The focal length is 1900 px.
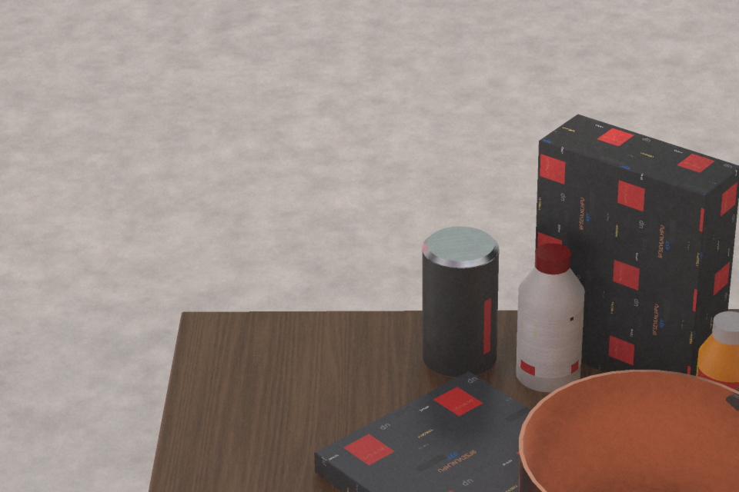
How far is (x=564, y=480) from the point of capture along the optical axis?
1.50m

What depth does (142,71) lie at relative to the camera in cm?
412.7

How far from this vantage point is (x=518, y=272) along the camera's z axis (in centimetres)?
339.8

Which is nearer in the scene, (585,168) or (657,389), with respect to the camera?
(657,389)

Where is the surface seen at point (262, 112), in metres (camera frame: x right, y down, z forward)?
(-0.221, -0.277, 3.949)

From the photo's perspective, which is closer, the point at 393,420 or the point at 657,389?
the point at 657,389

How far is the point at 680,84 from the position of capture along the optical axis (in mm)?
4025

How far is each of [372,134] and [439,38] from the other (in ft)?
1.58

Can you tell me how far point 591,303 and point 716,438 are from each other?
0.689 ft

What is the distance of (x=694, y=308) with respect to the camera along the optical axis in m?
1.58

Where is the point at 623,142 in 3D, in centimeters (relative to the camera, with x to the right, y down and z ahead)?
(21.3, -8.7, 160.0)

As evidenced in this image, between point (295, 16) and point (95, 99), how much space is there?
0.58 metres

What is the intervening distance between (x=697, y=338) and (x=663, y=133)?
2.28 m

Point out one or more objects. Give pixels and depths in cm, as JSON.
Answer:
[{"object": "bottle", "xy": [550, 321], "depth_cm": 161.3}, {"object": "can", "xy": [459, 301], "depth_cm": 162.3}]

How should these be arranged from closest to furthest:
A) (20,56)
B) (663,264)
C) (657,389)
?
(657,389) → (663,264) → (20,56)

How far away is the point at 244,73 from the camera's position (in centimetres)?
410.9

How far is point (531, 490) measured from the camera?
1368 mm

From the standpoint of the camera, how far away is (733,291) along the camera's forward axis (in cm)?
333.1
